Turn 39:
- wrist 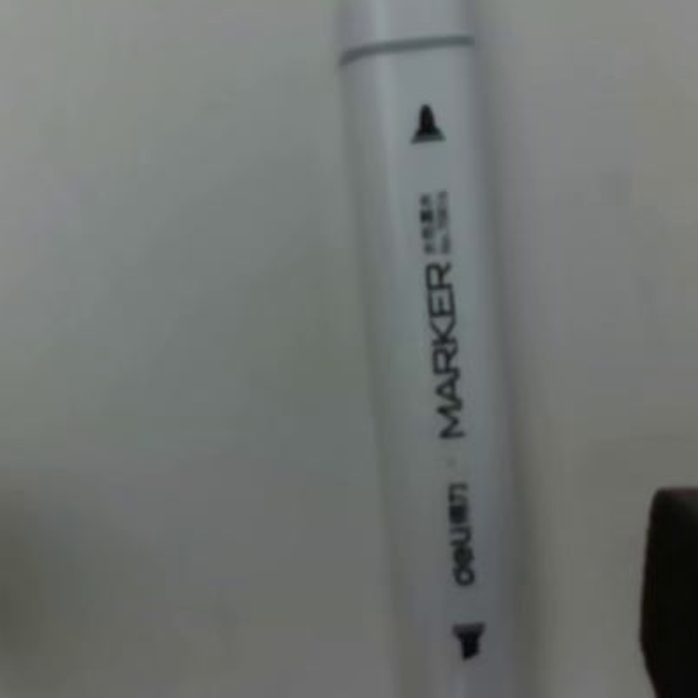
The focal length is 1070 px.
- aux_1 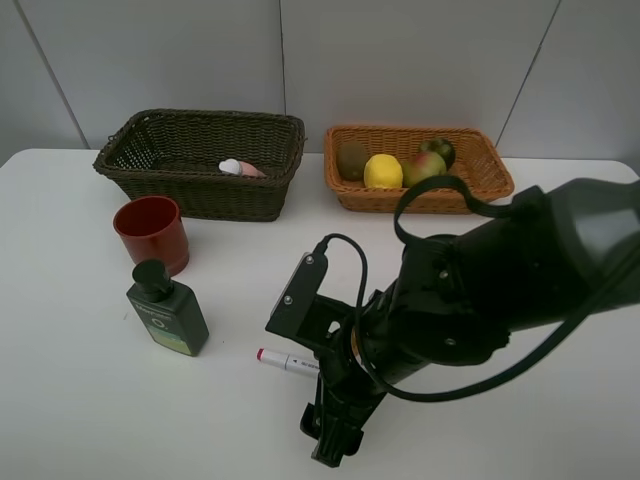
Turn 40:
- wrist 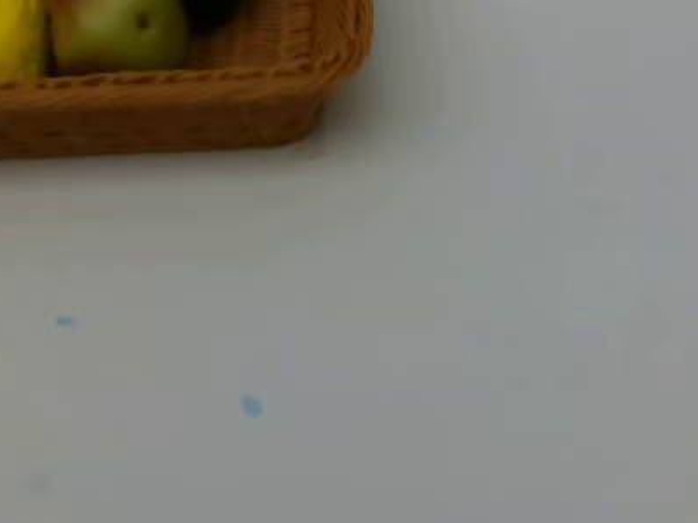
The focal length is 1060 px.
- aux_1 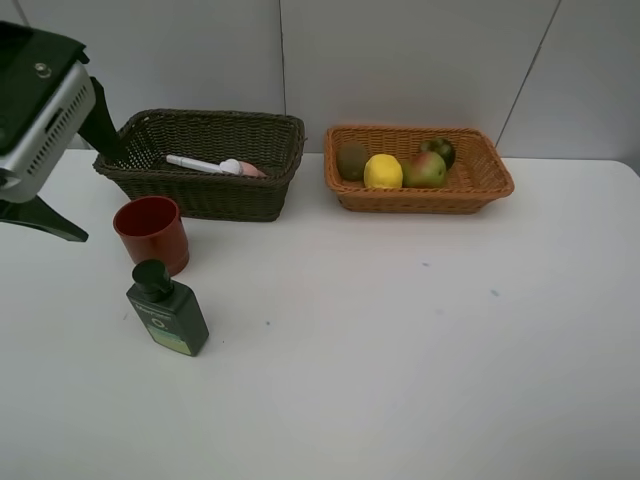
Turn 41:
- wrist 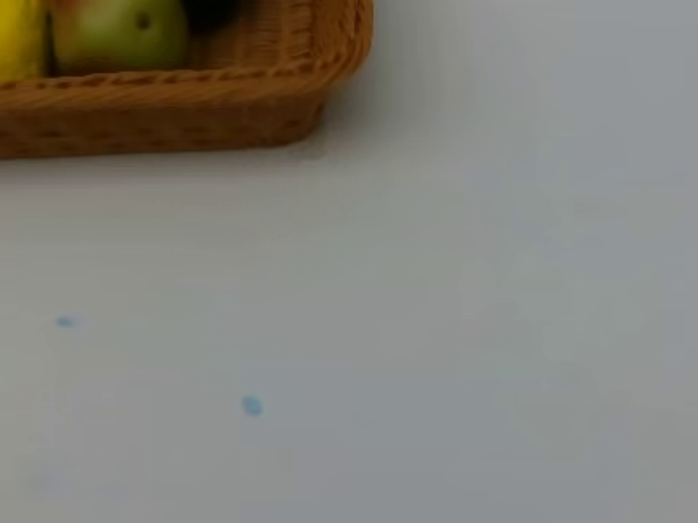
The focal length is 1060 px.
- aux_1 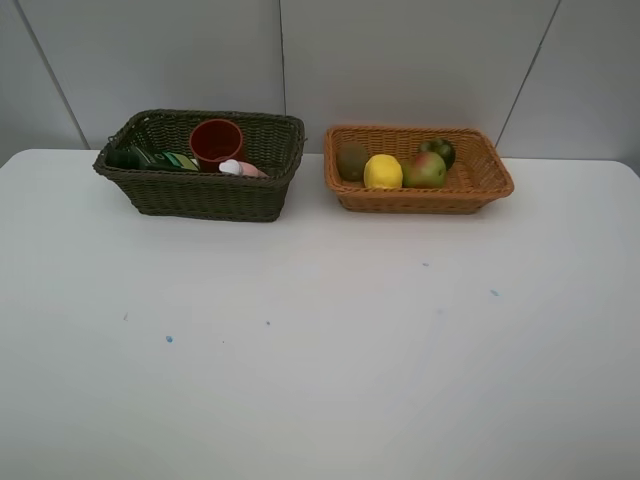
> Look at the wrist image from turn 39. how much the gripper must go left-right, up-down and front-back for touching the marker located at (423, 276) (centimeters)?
Right 1.9 cm, up 2.3 cm, forward 2.2 cm
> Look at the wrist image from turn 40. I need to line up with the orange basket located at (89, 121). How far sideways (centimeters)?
Left 12.1 cm
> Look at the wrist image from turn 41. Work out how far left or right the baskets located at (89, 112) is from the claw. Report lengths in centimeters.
Left 11.9 cm
